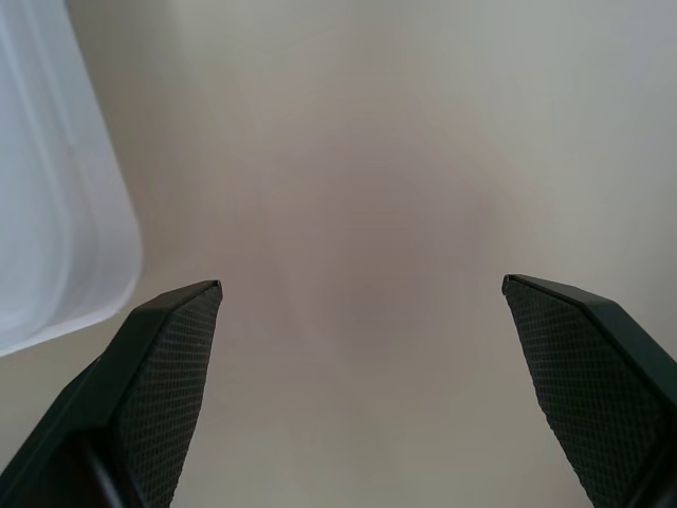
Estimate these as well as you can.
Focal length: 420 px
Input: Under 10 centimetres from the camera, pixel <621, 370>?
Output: Yes.
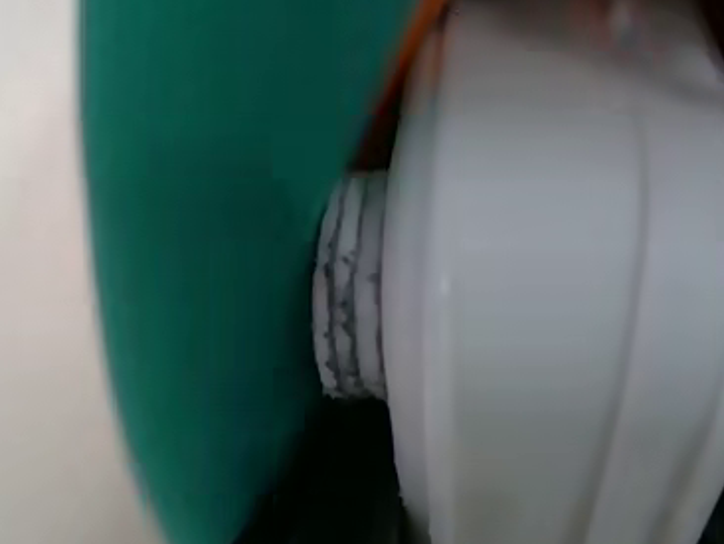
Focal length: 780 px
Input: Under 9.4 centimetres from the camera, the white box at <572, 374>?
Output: Yes.
